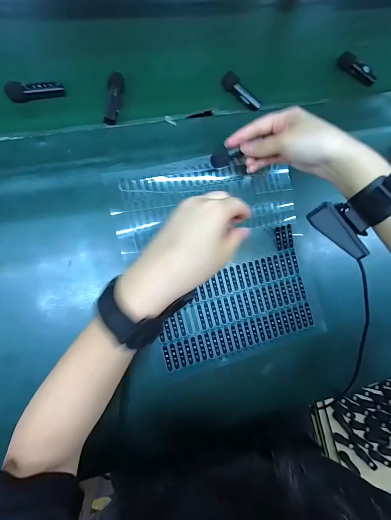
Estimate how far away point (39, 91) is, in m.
0.322
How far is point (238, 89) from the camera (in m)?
0.365
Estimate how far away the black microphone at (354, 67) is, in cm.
40.7
